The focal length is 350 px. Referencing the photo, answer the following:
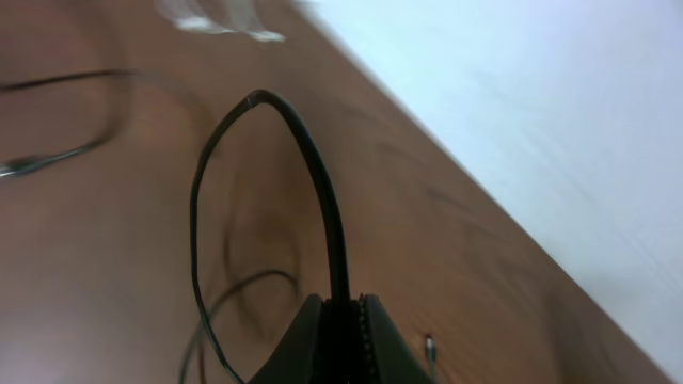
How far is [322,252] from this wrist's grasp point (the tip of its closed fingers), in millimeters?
368

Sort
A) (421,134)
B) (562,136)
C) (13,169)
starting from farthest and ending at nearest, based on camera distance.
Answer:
(421,134)
(562,136)
(13,169)

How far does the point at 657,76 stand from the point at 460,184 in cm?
30.2

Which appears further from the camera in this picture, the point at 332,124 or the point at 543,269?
the point at 543,269

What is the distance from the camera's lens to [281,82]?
0.505 meters

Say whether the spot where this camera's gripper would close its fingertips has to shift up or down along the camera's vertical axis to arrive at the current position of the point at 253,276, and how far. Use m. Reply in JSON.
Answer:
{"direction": "down", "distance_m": 0.066}

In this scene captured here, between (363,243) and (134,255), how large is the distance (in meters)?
0.281

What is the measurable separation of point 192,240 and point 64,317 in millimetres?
129

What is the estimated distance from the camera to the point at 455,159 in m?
0.637

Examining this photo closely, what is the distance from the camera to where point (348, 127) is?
543mm

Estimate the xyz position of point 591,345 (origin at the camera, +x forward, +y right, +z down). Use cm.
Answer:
(68.2, 49.1, 30.3)

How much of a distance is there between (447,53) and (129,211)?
459 mm

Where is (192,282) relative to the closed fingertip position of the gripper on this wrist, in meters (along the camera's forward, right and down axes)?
(0.280, -0.164, 0.064)

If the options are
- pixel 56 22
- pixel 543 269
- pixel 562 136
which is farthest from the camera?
pixel 543 269

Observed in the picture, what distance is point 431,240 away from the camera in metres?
0.559

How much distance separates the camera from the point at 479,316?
0.562 m

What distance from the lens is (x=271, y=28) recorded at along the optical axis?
52.5 cm

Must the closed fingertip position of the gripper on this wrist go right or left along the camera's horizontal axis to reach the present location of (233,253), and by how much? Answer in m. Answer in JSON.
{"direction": "left", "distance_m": 0.129}

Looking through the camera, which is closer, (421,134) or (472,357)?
(472,357)

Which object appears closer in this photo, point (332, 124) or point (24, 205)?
point (24, 205)

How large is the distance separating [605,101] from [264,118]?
448mm

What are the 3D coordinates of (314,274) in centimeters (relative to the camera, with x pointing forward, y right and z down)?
(44.5, -3.9, 10.5)

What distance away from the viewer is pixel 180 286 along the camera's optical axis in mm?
369

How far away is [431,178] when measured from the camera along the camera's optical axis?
1.964 ft

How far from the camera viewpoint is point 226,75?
18.38 inches

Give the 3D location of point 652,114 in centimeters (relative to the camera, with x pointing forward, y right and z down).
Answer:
(42.7, 38.3, -9.7)

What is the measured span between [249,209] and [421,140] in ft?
1.088
